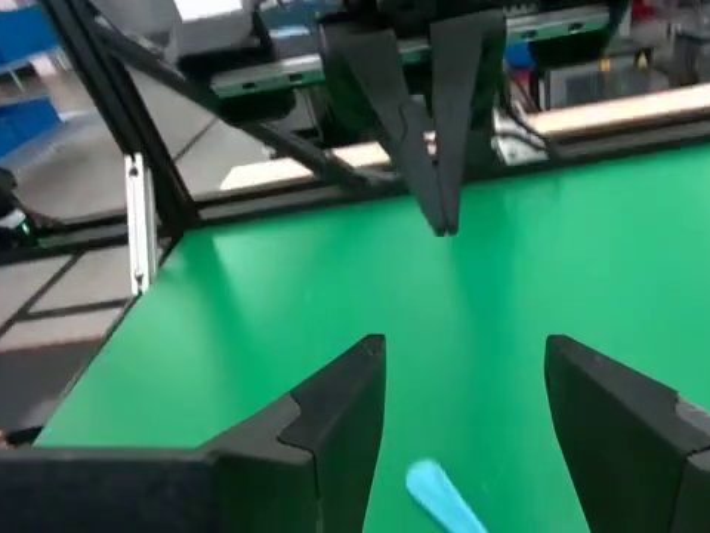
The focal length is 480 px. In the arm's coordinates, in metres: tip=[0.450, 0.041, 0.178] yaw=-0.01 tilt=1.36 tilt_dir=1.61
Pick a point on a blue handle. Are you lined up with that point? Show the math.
Blue handle: pixel (443, 496)
Where the gripper would land if lowered straight down: below the image
Error right in the image: about -0.038 m
Error up in the image: about 0.071 m
Image right, in the arm's axes = (cos(yaw), sin(yaw)) = (cos(-0.01), sin(-0.01)) = (1.000, -0.010)
Image up, in the arm's axes = (-sin(yaw), cos(yaw)) = (0.010, 1.000)
Move = error right * image right + error up * image up = -0.038 * (1.000, -0.010) + 0.071 * (0.010, 1.000) = (-0.037, 0.071) m
Target = tip + move = (0.450, 0.041) + (-0.037, 0.071) = (0.413, 0.112) m
Distance to move = sqrt((-0.037)^2 + 0.071^2) = 0.080 m
Lined up (within 0.02 m)? 0.080 >= 0.02, so no
